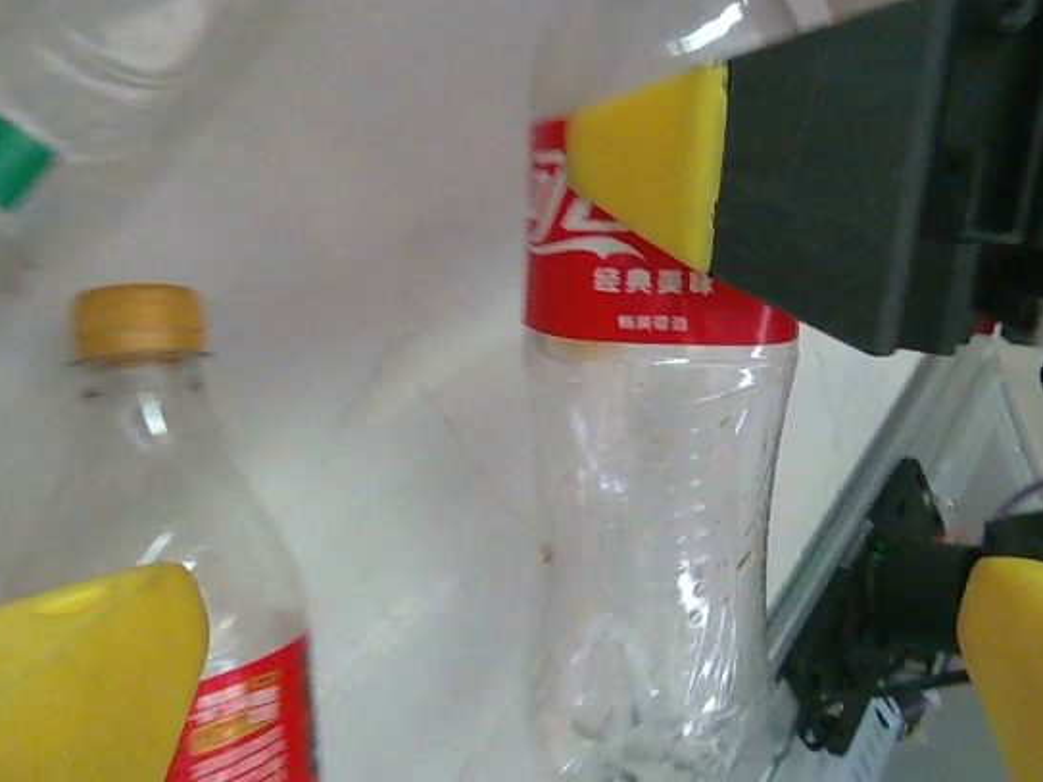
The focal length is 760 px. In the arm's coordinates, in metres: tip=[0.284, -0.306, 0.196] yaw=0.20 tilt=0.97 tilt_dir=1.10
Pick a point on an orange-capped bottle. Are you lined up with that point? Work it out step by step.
Orange-capped bottle: pixel (145, 331)
Going straight down, the gripper lands at: (180, 551)
Error right in the picture: about -0.027 m
Error up in the picture: about 0.054 m
Picture right, in the arm's axes = (cos(yaw), sin(yaw)) = (cos(0.20), sin(0.20)) = (0.980, 0.199)
Picture up, in the arm's axes = (-sin(yaw), cos(yaw)) = (-0.199, 0.980)
Move = error right * picture right + error up * picture up = -0.027 * (0.980, 0.199) + 0.054 * (-0.199, 0.980) = (-0.037, 0.048) m
Goal = tip + move = (0.284, -0.306) + (-0.037, 0.048) = (0.247, -0.258) m
Length of the move = sqrt((-0.037)^2 + 0.048^2) = 0.061 m
Lined up (within 0.02 m)? 0.061 >= 0.02, so no
